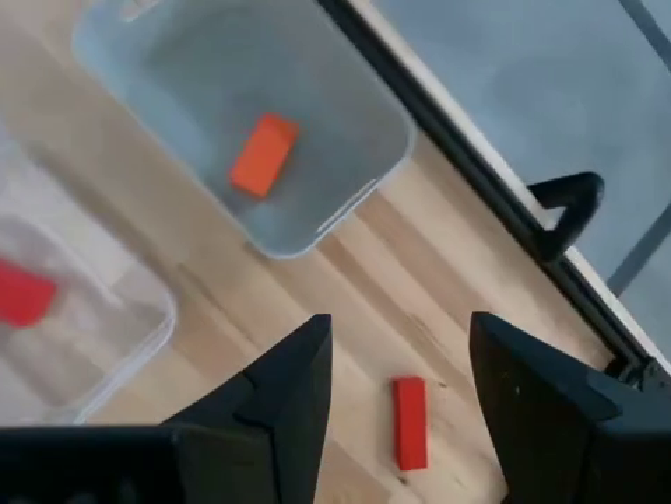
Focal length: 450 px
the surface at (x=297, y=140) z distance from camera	37.9 cm.
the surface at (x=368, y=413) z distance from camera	38.5 cm.
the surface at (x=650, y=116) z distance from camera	149.4 cm.
